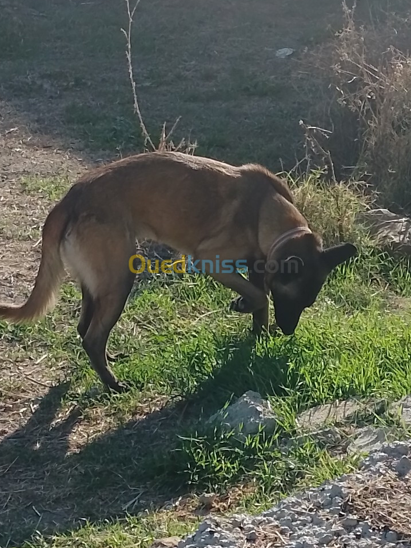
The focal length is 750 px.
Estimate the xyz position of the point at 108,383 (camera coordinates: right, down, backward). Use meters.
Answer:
(-0.57, 0.64, -4.46)

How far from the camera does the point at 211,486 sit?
11.8 feet

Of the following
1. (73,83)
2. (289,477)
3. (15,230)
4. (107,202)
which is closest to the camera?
(289,477)

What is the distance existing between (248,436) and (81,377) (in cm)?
133

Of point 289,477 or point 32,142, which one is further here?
point 32,142

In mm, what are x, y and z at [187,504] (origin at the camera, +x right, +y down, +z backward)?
(-85, 1074, -3535)

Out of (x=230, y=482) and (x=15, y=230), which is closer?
(x=230, y=482)

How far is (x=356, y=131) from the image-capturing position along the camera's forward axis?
7311 millimetres

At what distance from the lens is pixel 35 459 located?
13.1ft

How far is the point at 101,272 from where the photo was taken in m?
4.31

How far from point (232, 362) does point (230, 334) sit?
47 cm

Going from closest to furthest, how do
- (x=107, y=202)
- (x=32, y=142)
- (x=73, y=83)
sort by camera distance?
(x=107, y=202)
(x=32, y=142)
(x=73, y=83)

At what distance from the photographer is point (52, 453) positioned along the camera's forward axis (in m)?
4.02

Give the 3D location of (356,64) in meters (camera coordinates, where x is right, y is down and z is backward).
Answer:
(1.43, -1.99, -7.12)

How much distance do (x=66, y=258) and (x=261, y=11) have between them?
914 centimetres

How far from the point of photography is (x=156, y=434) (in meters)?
4.09

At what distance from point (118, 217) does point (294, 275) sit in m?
1.12

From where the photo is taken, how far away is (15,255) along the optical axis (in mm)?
5906

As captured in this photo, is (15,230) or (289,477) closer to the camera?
(289,477)

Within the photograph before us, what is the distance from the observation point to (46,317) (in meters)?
5.18

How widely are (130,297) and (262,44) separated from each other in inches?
263

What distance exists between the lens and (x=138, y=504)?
3581mm

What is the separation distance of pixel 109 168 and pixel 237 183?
82 centimetres
